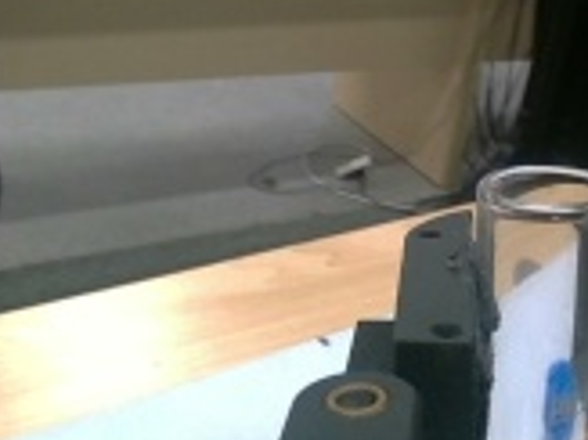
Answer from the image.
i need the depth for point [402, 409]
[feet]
0.2 feet
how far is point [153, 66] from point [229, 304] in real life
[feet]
3.9 feet
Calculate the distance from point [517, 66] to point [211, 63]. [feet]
2.3 feet
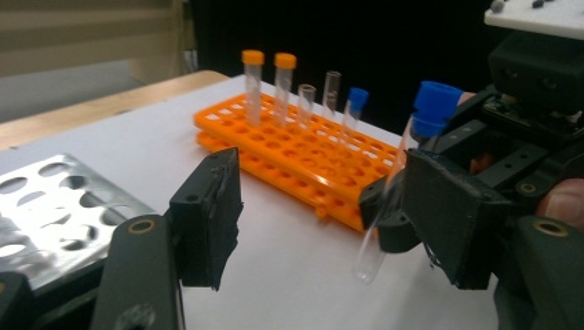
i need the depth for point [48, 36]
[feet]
4.1 feet
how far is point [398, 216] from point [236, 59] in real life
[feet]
4.8 feet
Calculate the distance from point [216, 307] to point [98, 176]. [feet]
0.4 feet
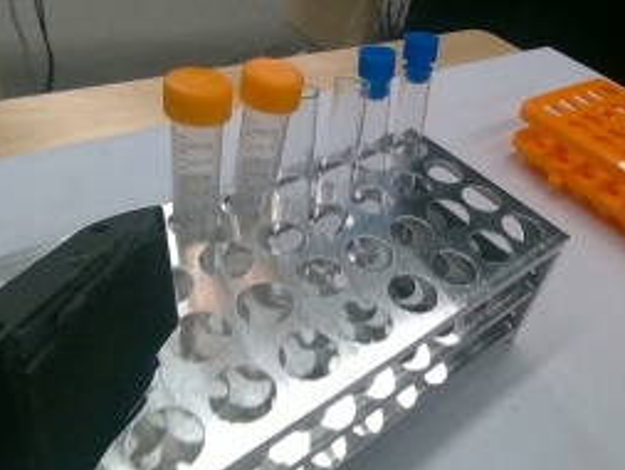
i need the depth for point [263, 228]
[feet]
0.7 feet
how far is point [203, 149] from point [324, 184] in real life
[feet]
0.2 feet
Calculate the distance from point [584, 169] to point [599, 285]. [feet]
0.3 feet
